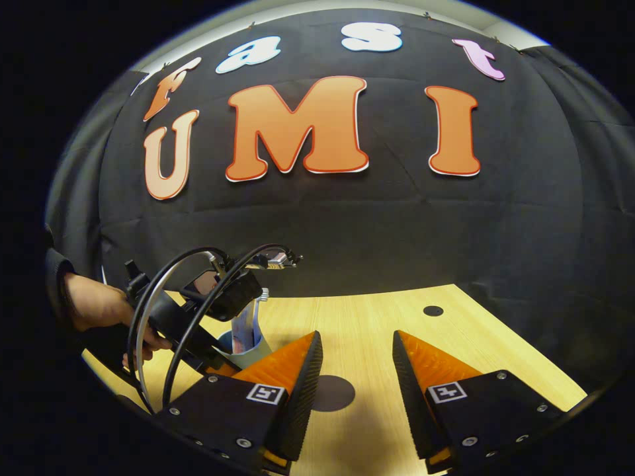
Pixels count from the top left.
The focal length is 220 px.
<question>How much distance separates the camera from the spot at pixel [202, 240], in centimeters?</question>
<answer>About 56.6 cm.</answer>
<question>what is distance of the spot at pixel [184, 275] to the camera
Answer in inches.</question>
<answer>About 24.6 in.</answer>
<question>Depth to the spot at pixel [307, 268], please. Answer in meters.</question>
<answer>About 0.546 m.</answer>
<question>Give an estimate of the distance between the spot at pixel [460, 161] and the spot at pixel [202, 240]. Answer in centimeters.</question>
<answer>About 73.5 cm.</answer>
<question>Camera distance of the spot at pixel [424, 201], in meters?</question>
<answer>About 0.449 m.</answer>
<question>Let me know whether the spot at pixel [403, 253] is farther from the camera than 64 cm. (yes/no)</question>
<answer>No.</answer>
